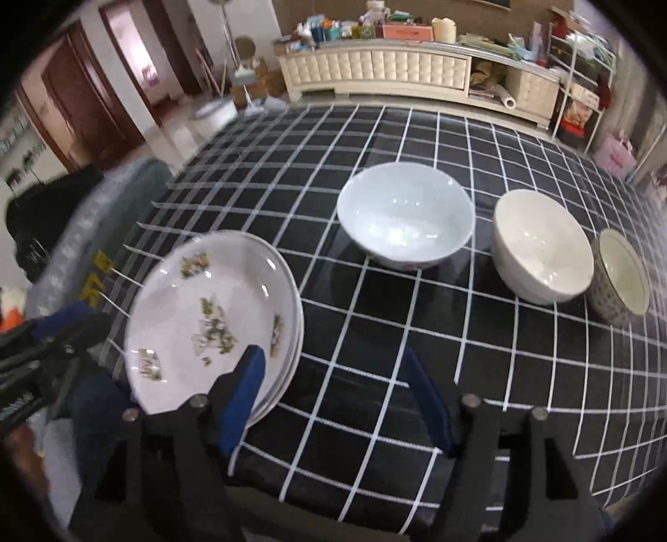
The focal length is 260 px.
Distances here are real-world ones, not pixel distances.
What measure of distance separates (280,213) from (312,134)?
0.582 feet

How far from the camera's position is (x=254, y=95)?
50.70 inches

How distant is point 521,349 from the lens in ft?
0.552

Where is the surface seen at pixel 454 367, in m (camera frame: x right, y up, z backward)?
(0.093, -0.065, -0.175)

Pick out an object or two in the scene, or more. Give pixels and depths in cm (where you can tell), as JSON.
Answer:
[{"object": "pale blue bowl", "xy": [404, 213], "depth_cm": 22.4}, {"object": "white bowl", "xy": [542, 246], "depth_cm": 18.8}, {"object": "small patterned bowl", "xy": [621, 275]}]

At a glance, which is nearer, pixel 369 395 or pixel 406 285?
pixel 369 395

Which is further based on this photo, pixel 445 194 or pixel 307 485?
pixel 445 194

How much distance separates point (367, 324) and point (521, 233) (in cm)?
17.3

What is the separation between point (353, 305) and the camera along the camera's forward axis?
21.3 cm

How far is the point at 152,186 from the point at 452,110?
1.464 meters

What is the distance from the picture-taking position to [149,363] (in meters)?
0.180

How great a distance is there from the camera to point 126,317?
0.249m

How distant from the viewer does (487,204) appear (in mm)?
241

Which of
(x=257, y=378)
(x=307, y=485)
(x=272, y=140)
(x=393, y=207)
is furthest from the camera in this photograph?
(x=272, y=140)

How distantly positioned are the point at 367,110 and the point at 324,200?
0.245 m

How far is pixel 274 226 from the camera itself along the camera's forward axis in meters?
0.270

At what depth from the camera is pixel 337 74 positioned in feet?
3.671

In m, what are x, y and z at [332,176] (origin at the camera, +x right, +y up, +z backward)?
(-0.003, 0.132, -0.294)
